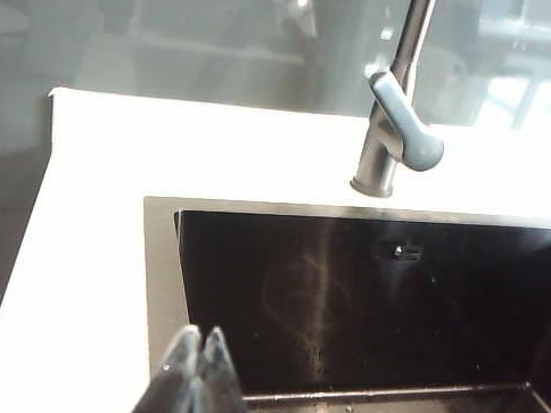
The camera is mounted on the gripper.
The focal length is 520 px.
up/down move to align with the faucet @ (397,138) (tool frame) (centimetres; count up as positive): -14.1
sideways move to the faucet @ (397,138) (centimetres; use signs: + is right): 13.7
